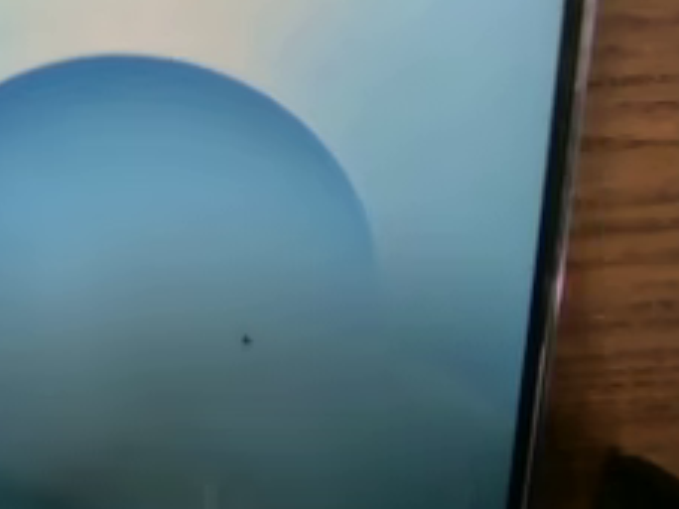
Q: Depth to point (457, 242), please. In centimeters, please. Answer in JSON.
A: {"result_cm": 9}
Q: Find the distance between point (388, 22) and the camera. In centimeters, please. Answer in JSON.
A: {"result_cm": 8}
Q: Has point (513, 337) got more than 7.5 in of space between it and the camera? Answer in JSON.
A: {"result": false}
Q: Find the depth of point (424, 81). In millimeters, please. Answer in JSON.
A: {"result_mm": 79}
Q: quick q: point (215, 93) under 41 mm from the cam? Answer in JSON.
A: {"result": false}
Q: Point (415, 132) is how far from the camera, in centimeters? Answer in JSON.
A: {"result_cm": 8}
